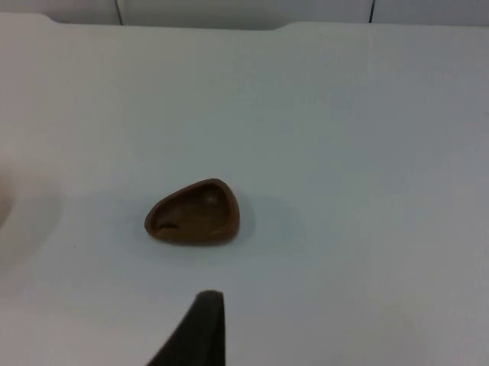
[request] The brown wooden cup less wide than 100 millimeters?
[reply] Yes
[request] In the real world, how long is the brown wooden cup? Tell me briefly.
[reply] Measured end to end, the brown wooden cup is approximately 91 millimeters.
